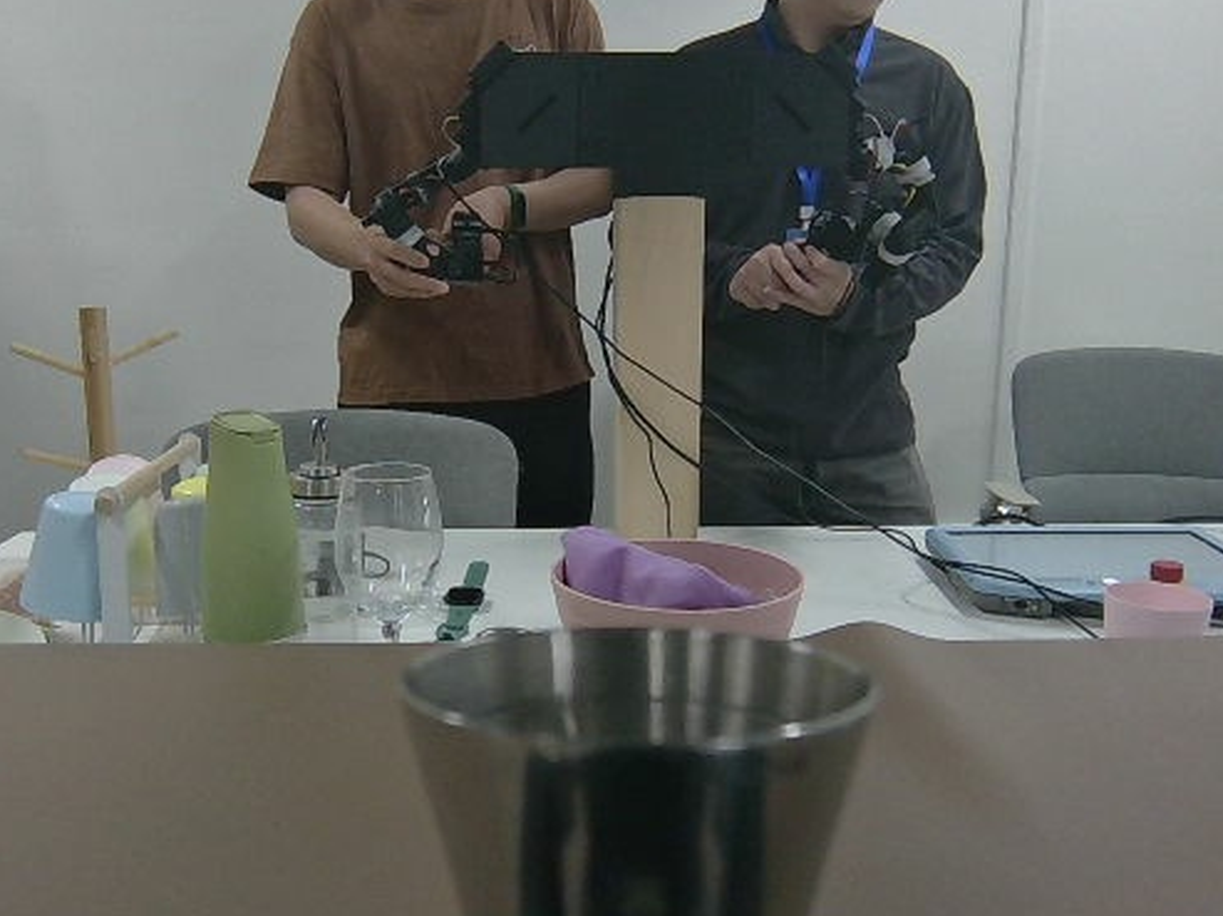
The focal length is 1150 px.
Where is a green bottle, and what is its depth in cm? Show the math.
Position in the image: (249, 525)
Edge pixels: (207, 526), (293, 526)
Size in pixels = 293 - 207 = 86 px
True size ~ 5.7 cm
Distance from the camera = focal length * true size / size in pixels = 1150 * 5.7 / 86 = 76.2 cm
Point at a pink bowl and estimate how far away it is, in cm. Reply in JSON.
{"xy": [752, 569], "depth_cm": 95.4}
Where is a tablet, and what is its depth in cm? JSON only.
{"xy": [1070, 562], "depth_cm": 116.6}
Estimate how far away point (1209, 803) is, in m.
0.522
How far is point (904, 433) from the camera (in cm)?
169.7
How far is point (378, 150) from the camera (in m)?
1.663
